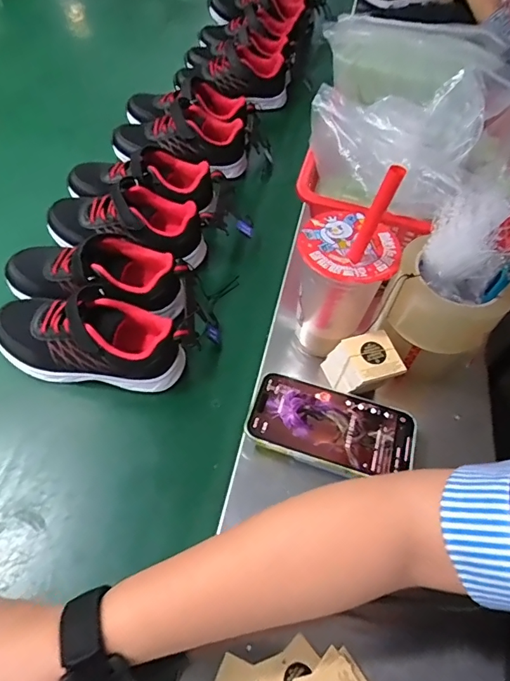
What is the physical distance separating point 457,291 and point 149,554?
0.359 metres

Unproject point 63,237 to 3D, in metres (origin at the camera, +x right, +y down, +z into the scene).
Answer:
(-0.231, -0.123, 0.554)

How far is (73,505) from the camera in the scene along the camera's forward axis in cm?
41.4

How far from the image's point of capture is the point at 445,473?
27.3 cm

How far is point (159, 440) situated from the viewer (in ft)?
1.478

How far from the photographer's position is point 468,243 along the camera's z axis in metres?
0.386

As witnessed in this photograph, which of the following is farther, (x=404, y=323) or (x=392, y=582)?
(x=404, y=323)

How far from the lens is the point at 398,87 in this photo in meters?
0.576

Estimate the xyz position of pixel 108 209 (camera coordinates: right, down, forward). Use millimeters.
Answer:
(-172, -154, 541)

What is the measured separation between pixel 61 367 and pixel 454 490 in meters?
0.364

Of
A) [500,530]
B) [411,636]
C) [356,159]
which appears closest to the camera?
[500,530]

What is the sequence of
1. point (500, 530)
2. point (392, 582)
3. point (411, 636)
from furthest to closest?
1. point (411, 636)
2. point (392, 582)
3. point (500, 530)

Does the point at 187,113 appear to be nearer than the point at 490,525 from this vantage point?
No

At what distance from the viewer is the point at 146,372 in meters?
0.453

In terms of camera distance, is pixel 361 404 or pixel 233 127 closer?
pixel 361 404

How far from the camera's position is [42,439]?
442 millimetres

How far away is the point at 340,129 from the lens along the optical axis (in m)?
0.459

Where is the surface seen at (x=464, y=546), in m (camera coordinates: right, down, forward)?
(0.107, 0.105, 0.235)

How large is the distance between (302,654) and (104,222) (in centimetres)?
47.0

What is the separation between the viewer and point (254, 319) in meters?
0.539

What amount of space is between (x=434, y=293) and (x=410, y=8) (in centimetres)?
63.9

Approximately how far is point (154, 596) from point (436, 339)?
1.037 ft

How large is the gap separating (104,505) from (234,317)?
0.249m
